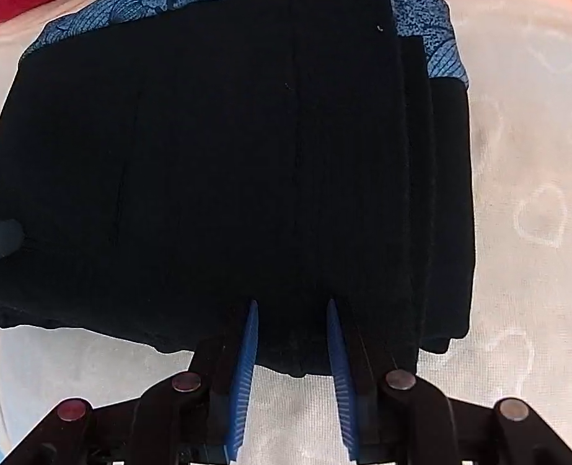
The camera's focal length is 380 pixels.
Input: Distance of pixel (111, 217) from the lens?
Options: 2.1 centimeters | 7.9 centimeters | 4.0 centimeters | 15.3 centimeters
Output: 15.3 centimeters
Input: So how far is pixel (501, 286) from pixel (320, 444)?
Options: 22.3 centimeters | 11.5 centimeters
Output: 11.5 centimeters
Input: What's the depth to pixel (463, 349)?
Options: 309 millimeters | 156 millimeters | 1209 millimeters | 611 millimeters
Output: 156 millimeters
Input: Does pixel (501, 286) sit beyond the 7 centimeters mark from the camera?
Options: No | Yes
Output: Yes
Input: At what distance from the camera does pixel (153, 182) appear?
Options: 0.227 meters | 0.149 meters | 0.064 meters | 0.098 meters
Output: 0.149 meters
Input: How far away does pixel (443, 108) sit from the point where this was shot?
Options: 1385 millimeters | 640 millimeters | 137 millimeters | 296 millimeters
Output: 137 millimeters
